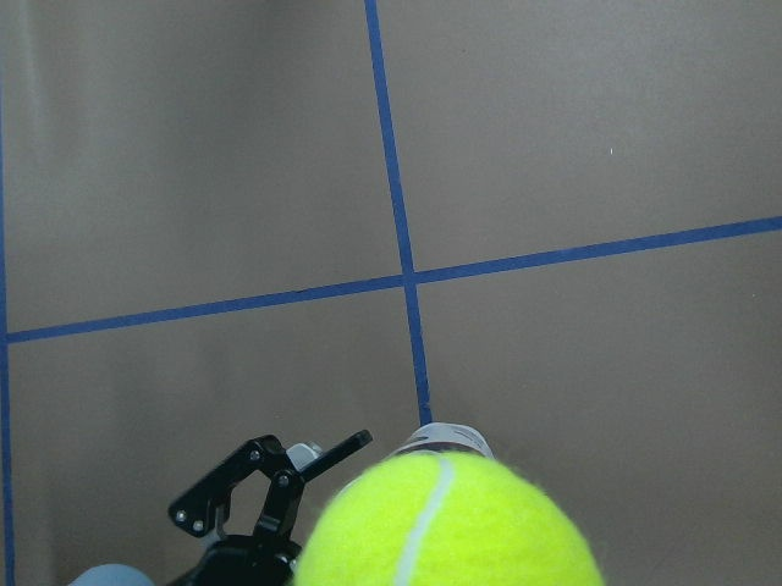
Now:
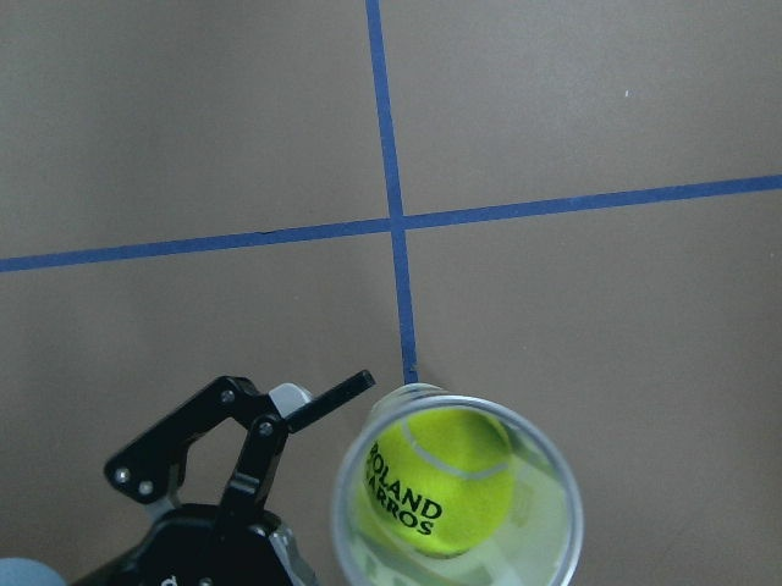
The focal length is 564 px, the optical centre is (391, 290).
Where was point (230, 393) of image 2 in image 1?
[256, 453]
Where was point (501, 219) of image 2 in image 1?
[500, 271]
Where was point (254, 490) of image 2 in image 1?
[276, 528]
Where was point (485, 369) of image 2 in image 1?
[490, 405]
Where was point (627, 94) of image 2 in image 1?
[612, 152]
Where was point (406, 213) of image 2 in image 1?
[416, 269]
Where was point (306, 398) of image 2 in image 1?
[314, 455]
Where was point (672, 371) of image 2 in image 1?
[660, 405]
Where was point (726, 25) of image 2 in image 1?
[705, 80]
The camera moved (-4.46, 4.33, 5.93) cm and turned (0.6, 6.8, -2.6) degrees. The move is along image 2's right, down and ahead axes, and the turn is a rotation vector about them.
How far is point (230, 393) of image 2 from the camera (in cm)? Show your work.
Same point in image 1: (256, 453)
Lens distortion: small
With the camera's turn undone = (256, 453) rotated by (-0.6, -6.8, 2.6) degrees = (174, 458)
Disparity in y = 458 - 393 = 65 px
Pixels from centre = 458 - 290 = 168 px
Depth = (focal length * move down - pixels from centre * move ahead) / disparity = (564 * 4.33 - 168 * 5.93) / 65 = (2442.12 - 996.24) / 65 = 1445.88 / 65 = 22.2 cm
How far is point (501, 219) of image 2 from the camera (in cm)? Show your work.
Same point in image 1: (500, 271)
Lens distortion: small
With the camera's turn undone = (500, 271) rotated by (-0.6, -6.8, 2.6) degrees = (432, 281)
Disparity in x = 432 - 501 = -69 px
Pixels from centre = 432 - 391 = 41 px
Depth = (focal length * move right - pixels from centre * move ahead) / disparity = (564 * (-4.46) - 41 * 5.93) / (-69) = (-2515.44 - 243.13) / (-69) = -2758.57 / (-69) = 40.0 cm
